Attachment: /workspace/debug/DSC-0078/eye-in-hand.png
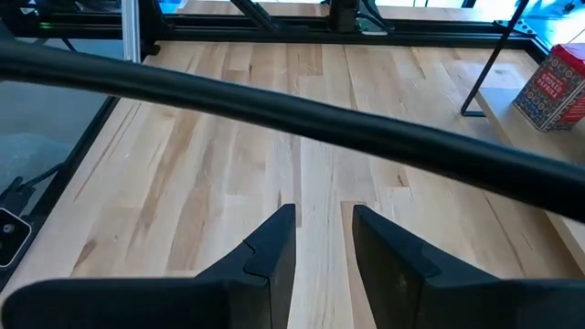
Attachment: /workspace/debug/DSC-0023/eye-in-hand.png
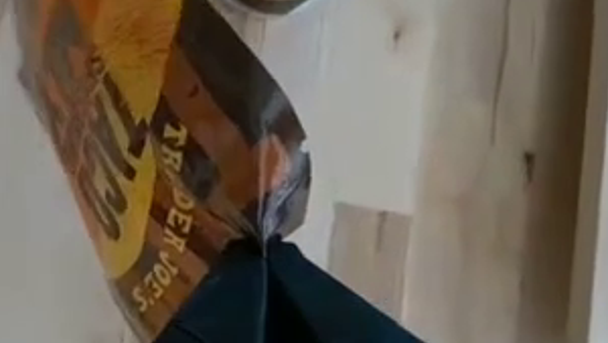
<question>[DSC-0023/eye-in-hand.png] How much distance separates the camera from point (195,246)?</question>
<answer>0.108 m</answer>
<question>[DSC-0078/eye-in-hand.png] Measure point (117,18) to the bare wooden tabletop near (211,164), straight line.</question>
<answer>0.411 m</answer>
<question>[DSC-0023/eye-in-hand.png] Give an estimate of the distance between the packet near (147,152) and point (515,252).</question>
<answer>0.288 m</answer>
